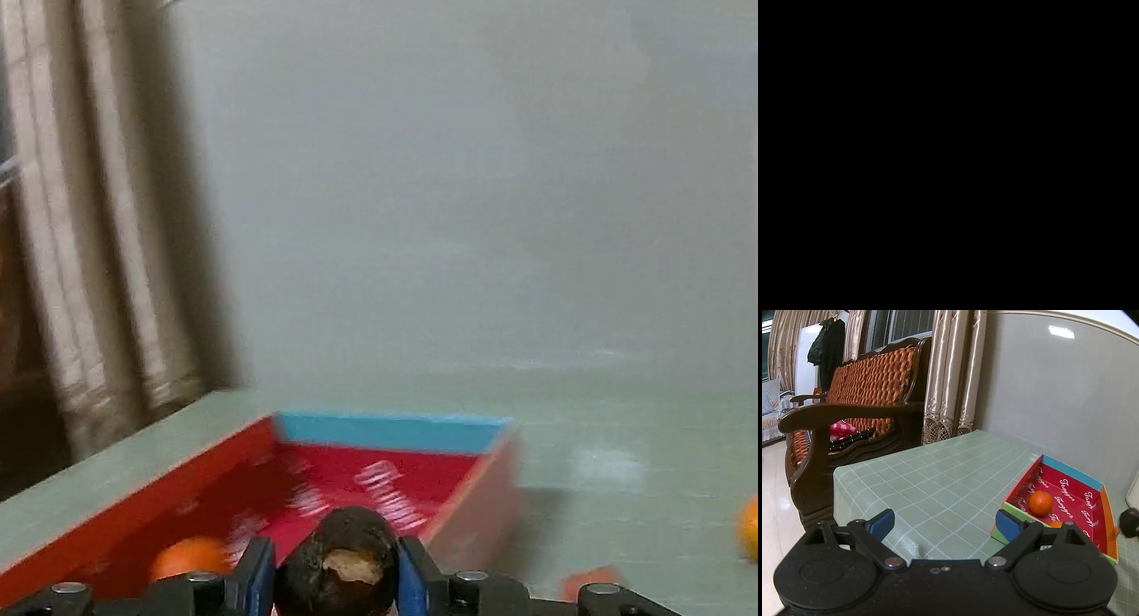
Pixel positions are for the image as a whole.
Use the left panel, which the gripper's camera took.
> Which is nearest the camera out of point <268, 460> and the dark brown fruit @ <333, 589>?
the dark brown fruit @ <333, 589>
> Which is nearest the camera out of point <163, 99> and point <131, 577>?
point <131, 577>
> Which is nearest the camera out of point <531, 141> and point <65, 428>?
point <531, 141>
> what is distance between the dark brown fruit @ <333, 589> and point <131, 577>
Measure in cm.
21.9 cm
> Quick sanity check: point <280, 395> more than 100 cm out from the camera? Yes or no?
no
